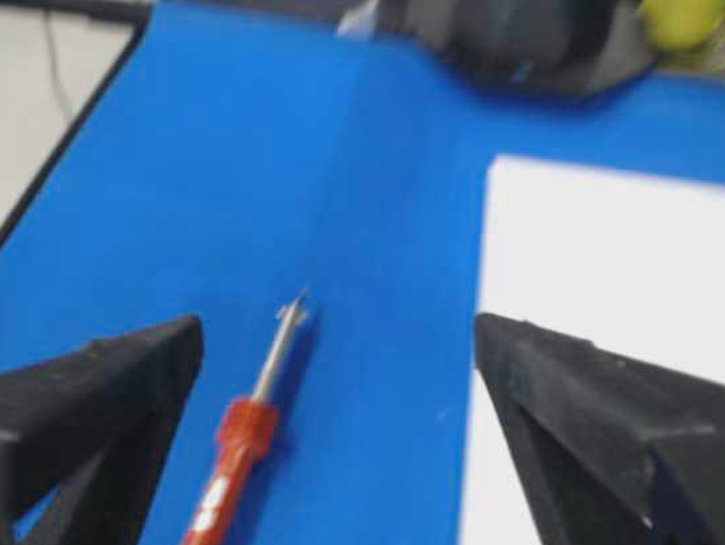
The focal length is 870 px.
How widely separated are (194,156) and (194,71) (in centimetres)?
11.1

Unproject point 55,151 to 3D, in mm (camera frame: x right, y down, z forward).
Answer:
(-211, -83, 596)

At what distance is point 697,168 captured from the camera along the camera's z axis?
59.6 centimetres

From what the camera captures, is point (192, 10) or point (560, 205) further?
point (192, 10)

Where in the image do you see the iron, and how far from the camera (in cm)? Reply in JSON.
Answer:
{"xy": [231, 462], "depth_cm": 39.8}

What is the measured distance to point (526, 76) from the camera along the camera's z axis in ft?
2.065

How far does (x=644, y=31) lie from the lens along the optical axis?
26.90 inches

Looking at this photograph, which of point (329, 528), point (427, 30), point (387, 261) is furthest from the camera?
point (427, 30)

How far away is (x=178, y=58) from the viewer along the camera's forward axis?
0.689 m

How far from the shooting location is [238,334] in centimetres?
48.6

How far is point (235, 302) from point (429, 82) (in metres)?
0.266

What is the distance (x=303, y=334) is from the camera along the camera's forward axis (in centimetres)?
48.9

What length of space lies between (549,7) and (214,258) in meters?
0.286

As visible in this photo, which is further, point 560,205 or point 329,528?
point 560,205

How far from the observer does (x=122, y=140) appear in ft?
1.989

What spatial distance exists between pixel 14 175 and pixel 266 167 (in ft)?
0.561

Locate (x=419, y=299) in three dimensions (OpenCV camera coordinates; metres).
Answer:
(0.034, 0.016, 0.510)

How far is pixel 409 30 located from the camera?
704mm
